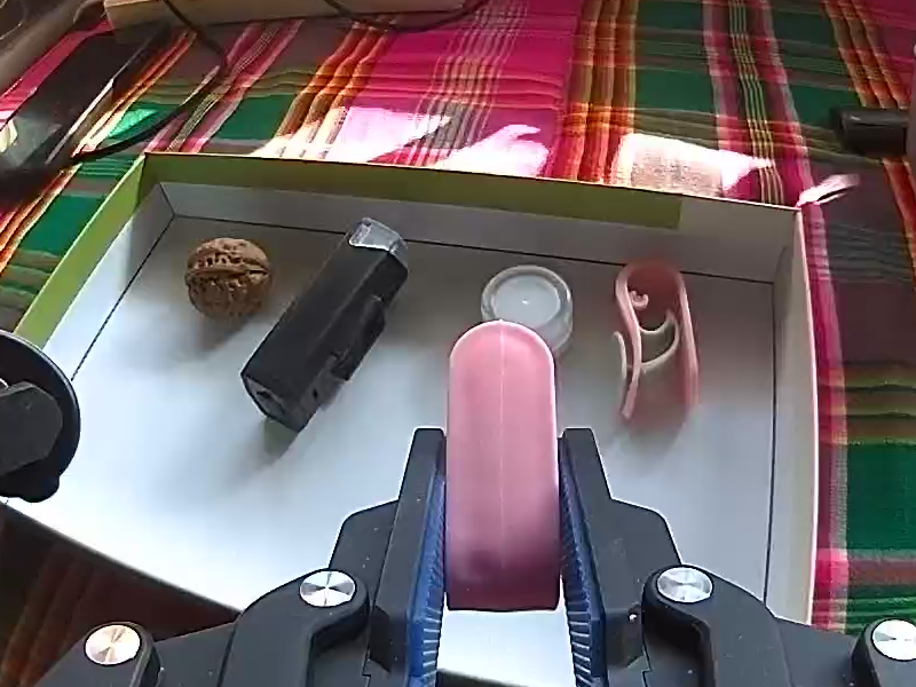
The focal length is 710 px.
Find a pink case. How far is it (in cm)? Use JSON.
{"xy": [502, 457], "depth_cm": 10.6}
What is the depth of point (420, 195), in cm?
23.3
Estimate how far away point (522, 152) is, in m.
0.283
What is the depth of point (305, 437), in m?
0.203
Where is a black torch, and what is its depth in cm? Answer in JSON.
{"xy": [329, 339], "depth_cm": 19.8}
